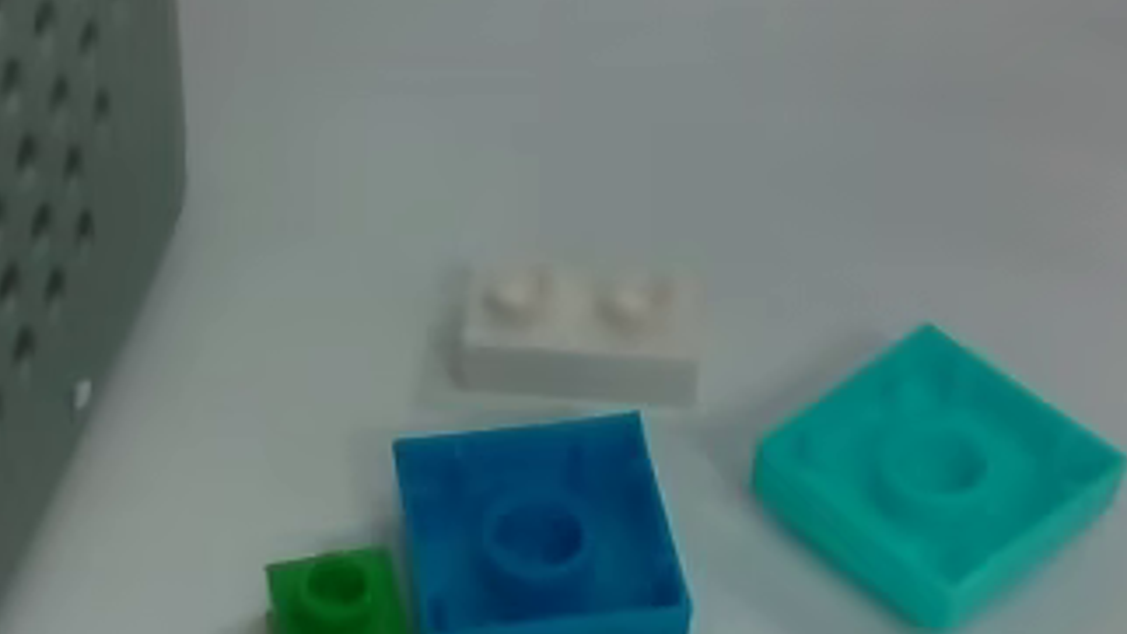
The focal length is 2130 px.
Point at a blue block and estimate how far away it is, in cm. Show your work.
Position in the image: (925, 478)
Endpoints: (827, 396), (1043, 558)
Size in the image = sqrt((1043 - 827)^2 + (558 - 396)^2) = 270 px
True size: about 3.2 cm
Distance from the camera = focal length * true size / size in the image = 2130 * 3.2 / 270 = 25.2 cm
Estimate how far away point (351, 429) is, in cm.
28.5
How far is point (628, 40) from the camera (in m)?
0.330
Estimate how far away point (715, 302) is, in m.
0.295
